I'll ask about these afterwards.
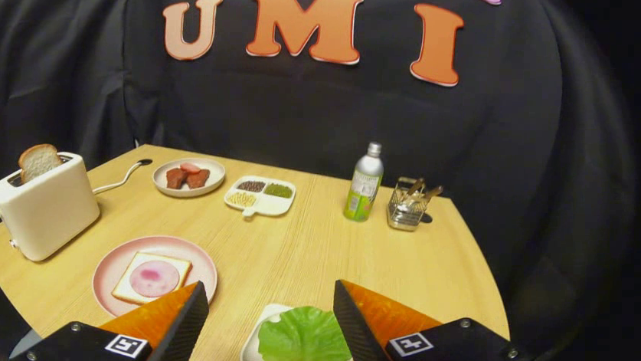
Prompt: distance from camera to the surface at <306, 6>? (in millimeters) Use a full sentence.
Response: From the viewpoint of this photo, the surface at <306, 6> is 617 mm away.

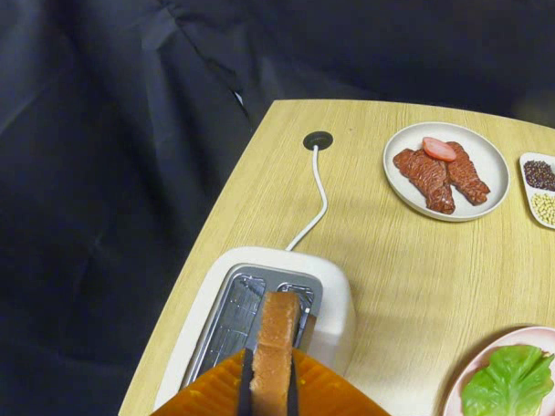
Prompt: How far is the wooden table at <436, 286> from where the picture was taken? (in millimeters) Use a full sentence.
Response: The depth of the wooden table at <436, 286> is 330 mm.

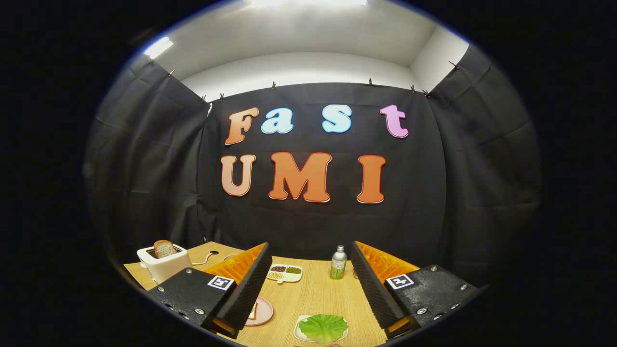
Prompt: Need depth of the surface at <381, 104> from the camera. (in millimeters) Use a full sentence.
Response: The surface at <381, 104> appears at a camera distance of 991 mm.

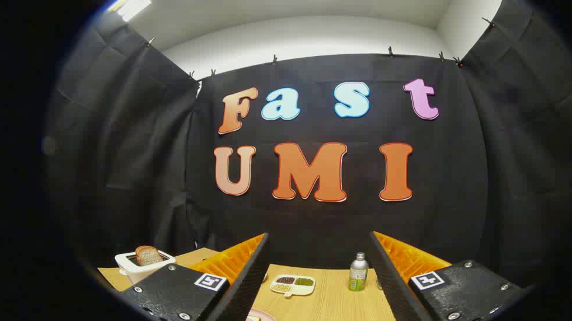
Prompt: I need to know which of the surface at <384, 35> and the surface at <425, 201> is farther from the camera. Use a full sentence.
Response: Seen from the camera, of the surface at <384, 35> and the surface at <425, 201> the further one is the surface at <384, 35>.

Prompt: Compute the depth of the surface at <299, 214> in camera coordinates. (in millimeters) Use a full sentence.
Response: By my estimate, the surface at <299, 214> is 924 mm from the camera.

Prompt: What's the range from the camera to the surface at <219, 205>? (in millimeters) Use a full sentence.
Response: The surface at <219, 205> appears at a camera distance of 1134 mm.

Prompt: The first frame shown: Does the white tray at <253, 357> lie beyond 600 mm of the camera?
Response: No

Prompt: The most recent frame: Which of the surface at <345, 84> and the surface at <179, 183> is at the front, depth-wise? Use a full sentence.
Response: Of the surface at <345, 84> and the surface at <179, 183>, the lower depth value goes to the surface at <345, 84>.

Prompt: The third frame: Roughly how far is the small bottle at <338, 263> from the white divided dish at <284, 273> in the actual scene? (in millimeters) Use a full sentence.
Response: Taking depth into account, the small bottle at <338, 263> and the white divided dish at <284, 273> are 245 mm apart.

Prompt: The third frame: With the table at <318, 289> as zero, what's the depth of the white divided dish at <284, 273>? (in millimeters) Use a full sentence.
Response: Depth-wise, the white divided dish at <284, 273> exceeds the table at <318, 289> by 101 mm.

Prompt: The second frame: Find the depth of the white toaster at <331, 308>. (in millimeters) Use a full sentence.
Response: Seen from the camera, the white toaster at <331, 308> lies at a depth of 195 mm.

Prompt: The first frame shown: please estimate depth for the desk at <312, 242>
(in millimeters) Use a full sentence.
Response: The camera's distance to the desk at <312, 242> comes out to 477 mm.

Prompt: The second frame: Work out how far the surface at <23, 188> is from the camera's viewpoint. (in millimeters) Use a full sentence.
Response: Measured from the camera, the surface at <23, 188> is 493 mm away.

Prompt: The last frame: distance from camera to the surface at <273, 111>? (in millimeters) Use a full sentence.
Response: The distance between the lens and the surface at <273, 111> is 1128 mm.

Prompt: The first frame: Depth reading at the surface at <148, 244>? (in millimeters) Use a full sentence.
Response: The surface at <148, 244> appears at a camera distance of 346 mm.

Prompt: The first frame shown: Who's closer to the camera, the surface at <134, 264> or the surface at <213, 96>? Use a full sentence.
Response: Comparing how far the surface at <134, 264> and the surface at <213, 96> are from the camera, the nearer is the surface at <134, 264>.

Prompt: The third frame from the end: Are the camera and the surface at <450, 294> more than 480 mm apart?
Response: No

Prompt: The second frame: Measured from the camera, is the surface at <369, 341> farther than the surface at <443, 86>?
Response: No

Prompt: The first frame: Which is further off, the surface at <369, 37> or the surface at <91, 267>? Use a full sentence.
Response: Of the surface at <369, 37> and the surface at <91, 267>, the one sitting further away is the surface at <369, 37>.

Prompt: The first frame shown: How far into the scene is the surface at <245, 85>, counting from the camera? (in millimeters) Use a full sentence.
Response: From the lens, the surface at <245, 85> is about 786 mm away.

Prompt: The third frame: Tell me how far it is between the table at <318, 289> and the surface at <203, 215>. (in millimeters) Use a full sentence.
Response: Measured in 3D, the distance from the table at <318, 289> to the surface at <203, 215> is 1098 mm.

